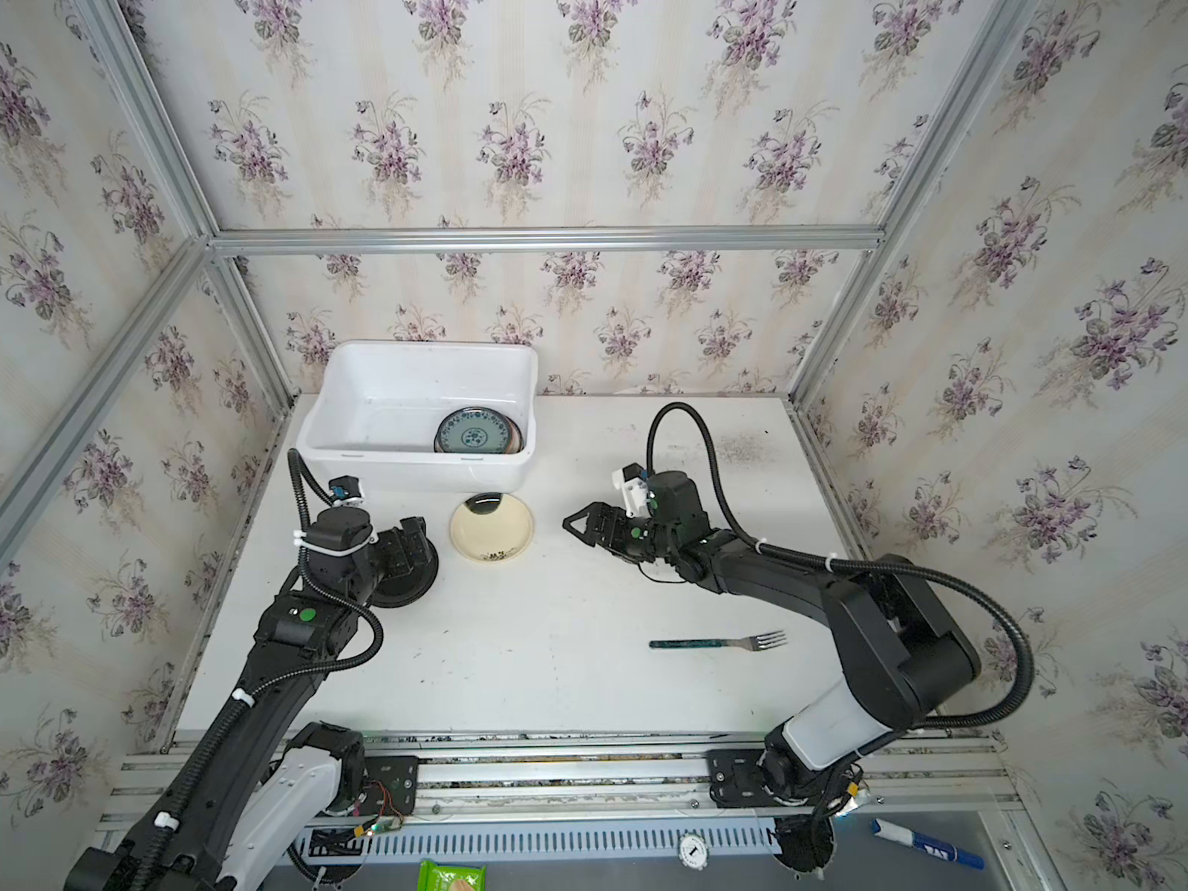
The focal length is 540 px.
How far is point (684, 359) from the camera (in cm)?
123.5
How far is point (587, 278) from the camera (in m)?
1.10
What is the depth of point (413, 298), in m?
1.13
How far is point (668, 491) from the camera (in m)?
0.72
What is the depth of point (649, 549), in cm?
78.2
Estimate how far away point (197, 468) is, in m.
0.96
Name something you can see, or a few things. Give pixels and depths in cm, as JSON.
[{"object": "black round plate", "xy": [415, 579], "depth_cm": 93.4}, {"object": "teal patterned plate", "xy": [469, 429], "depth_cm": 111.6}]
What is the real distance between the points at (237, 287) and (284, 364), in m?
0.21
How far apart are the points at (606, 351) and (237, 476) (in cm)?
81.5
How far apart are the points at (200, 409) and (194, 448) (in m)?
0.07
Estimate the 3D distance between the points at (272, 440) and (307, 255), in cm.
41.2
